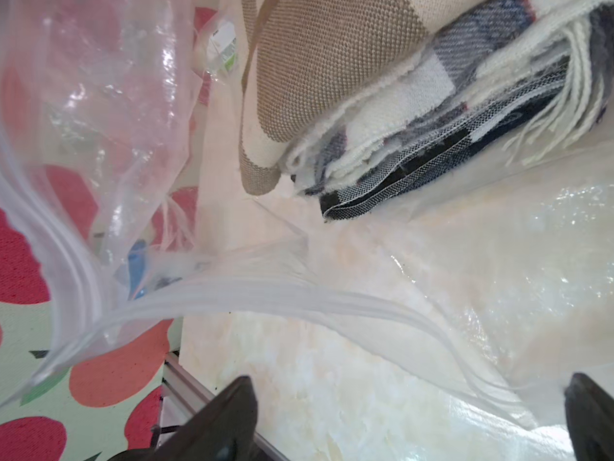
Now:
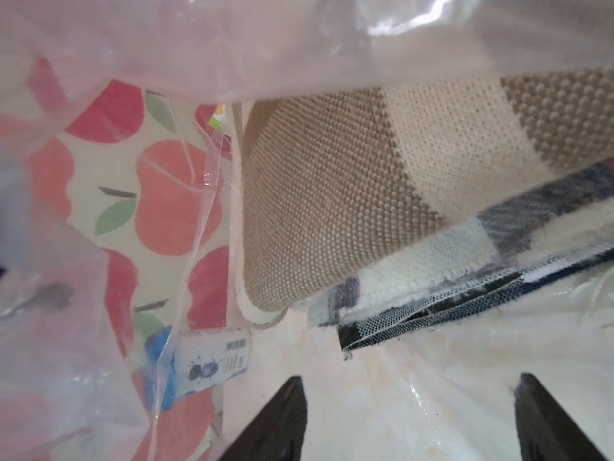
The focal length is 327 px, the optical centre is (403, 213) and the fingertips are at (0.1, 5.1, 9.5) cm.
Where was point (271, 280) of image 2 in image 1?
[287, 99]
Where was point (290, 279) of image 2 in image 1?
[303, 94]
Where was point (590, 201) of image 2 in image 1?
[513, 36]
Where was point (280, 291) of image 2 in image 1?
[293, 108]
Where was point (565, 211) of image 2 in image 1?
[498, 47]
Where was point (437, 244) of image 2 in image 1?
[411, 93]
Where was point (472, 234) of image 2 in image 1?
[437, 79]
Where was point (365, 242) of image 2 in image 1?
[368, 46]
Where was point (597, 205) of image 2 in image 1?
[517, 38]
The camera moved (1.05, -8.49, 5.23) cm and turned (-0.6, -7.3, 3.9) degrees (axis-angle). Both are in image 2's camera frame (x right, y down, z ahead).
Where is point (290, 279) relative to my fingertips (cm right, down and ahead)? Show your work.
In image 1: (303, 94)
Lens distortion: small, but non-square pixels can throw off triangulation
Depth ≈ 13.6 cm
Right of the camera = (x - centre x) × depth / focal length = (290 - 403) × 13.6 / 327 = -4.7 cm
Down from the camera = (y - centre y) × depth / focal length = (279 - 213) × 13.6 / 327 = 2.7 cm
Offset = (right, down, depth) - fingertips = (-4.7, 2.7, 13.6) - (0.1, 5.1, 9.5) = (-4.8, -2.4, 4.1) cm
Between the fingers? no
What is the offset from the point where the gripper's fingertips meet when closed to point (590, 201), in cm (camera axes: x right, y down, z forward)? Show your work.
In image 1: (513, 36)
Lens distortion: small, but non-square pixels can throw off triangulation
Depth ≈ 10.2 cm
Right of the camera = (x - centre x) × depth / focal length = (590 - 403) × 10.2 / 327 = 5.8 cm
Down from the camera = (y - centre y) × depth / focal length = (201 - 213) × 10.2 / 327 = -0.4 cm
Offset = (right, down, depth) - fingertips = (5.8, -0.4, 10.2) - (0.1, 5.1, 9.5) = (5.7, -5.5, 0.7) cm
Between the fingers? no
